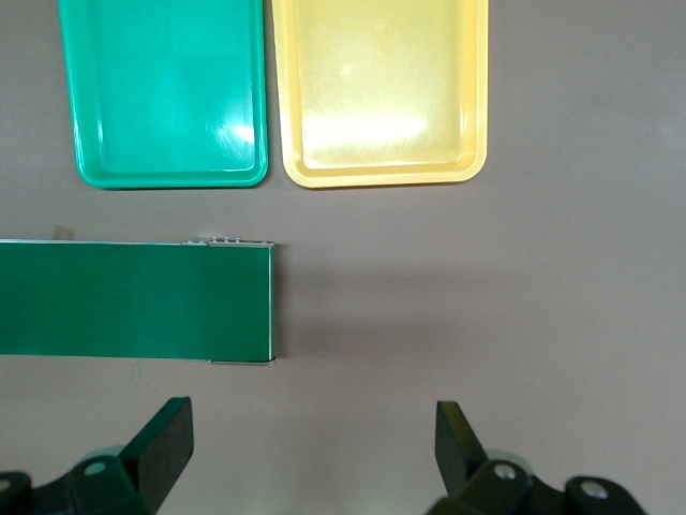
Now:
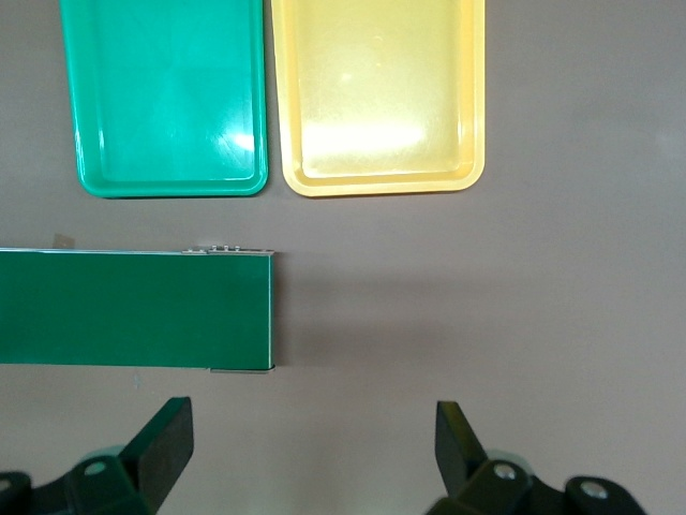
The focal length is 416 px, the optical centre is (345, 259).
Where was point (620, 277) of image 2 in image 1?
[622, 269]
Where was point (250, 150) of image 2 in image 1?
[250, 141]
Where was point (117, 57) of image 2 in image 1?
[115, 46]
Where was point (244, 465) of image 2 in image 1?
[245, 457]
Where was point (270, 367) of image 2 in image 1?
[271, 359]
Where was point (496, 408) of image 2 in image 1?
[497, 400]
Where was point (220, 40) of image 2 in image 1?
[219, 29]
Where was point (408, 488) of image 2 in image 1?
[409, 480]
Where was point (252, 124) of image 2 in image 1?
[252, 115]
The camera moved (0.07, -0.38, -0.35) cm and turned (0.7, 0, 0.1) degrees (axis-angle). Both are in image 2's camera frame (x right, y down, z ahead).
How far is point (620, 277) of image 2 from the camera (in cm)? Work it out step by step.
Match in image 1: (622, 269)
Lens distortion: small
With the camera's turn undone = (622, 269) rotated by (-0.7, 0, -0.1) degrees = (622, 274)
Shift in y = 274 - 277 = -3 px, too small to triangulate
Depth by eye ≈ 58.7 cm
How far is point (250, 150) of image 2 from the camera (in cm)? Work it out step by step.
Match in image 1: (250, 141)
Lens distortion: small
With the camera's turn undone = (250, 141) rotated by (-0.7, 0, -0.1) degrees = (250, 147)
Shift in y = 147 - 150 = -3 px, too small to triangulate
Depth by eye ≈ 56.3 cm
